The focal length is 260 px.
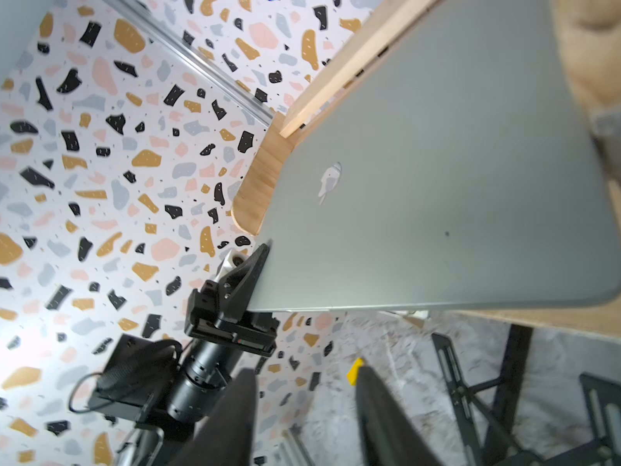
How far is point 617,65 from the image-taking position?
0.067 m

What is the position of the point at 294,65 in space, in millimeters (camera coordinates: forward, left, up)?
(530, 32, 319)

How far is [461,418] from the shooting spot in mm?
376

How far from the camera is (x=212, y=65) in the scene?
25.21 inches

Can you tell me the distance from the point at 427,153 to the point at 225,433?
0.447ft

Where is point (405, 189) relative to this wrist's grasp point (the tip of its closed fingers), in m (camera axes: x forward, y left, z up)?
(0.043, -0.051, 0.072)

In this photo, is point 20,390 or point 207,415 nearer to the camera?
point 207,415

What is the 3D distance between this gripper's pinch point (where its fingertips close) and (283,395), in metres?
0.809

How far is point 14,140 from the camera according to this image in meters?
0.531

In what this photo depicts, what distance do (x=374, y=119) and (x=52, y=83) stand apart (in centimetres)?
72.6

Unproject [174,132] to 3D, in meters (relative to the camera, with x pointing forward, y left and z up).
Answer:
(0.646, 0.340, 0.235)

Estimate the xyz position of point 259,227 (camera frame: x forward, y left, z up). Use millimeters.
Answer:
(409, 81, 8)

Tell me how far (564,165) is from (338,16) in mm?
436

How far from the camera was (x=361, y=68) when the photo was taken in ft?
0.930

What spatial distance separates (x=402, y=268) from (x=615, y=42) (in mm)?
88

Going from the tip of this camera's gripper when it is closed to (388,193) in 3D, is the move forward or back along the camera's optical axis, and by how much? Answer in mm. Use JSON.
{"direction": "forward", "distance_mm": 54}

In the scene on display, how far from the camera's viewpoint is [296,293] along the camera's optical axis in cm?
19.3

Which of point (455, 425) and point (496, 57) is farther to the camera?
point (455, 425)

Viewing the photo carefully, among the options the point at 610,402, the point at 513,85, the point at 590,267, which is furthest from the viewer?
the point at 610,402

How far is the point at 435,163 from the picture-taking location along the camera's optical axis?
127 mm

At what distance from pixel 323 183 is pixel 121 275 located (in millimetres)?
616

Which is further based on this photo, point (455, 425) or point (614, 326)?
point (455, 425)

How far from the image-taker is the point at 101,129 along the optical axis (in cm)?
58.7

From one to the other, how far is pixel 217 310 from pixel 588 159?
270 mm

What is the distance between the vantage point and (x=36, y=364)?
555 millimetres

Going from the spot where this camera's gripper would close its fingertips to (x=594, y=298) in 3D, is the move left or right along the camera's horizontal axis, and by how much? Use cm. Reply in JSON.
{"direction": "right", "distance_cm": 7.3}

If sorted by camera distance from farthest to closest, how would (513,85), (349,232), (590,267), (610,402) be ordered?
(610,402)
(349,232)
(513,85)
(590,267)
